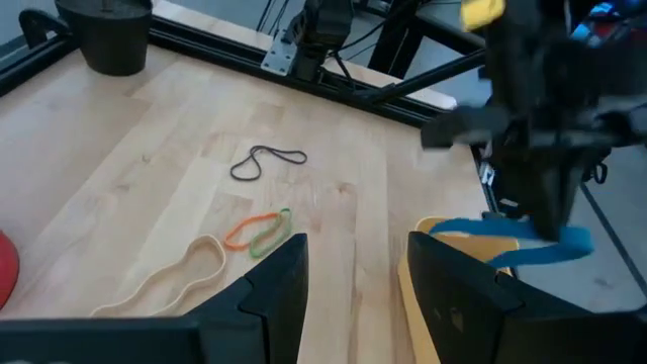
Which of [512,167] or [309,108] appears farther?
[309,108]

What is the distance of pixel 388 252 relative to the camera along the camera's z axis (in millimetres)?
431

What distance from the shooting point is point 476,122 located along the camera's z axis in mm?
204

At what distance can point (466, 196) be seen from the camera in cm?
55.3

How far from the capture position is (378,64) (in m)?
1.114

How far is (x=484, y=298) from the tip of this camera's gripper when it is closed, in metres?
0.051

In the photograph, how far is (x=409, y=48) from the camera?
1059 millimetres

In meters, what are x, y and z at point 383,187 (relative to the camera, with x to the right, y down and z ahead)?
(0.089, 0.003, 0.511)

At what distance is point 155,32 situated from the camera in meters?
0.584

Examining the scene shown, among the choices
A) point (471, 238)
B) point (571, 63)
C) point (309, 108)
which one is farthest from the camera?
point (309, 108)

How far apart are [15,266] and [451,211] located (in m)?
0.529

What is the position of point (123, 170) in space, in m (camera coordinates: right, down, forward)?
(-0.248, -0.018, 0.398)

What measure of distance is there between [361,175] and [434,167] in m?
0.155

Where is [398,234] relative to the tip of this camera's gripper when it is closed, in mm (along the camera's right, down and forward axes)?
(91, 49, 346)

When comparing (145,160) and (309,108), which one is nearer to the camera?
(145,160)

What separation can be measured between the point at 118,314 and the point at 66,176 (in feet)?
0.603

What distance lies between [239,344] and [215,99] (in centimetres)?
54.4

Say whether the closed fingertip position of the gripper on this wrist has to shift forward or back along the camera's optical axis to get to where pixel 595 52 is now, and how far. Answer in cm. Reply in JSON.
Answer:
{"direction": "forward", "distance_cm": 9.3}

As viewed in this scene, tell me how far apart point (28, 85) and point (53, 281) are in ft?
1.014

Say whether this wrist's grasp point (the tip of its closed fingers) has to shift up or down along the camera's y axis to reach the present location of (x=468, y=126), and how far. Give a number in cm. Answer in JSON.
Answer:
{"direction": "up", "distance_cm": 5.5}

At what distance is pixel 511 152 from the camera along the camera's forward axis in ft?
0.763

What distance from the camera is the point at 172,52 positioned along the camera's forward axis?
591 mm

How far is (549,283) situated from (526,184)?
1.743 m

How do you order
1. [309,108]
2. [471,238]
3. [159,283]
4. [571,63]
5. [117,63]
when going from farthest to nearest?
[309,108], [117,63], [471,238], [159,283], [571,63]

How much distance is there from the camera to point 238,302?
62 millimetres

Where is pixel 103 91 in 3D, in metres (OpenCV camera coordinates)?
(-0.326, -0.138, 0.475)

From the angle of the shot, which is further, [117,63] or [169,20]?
[169,20]
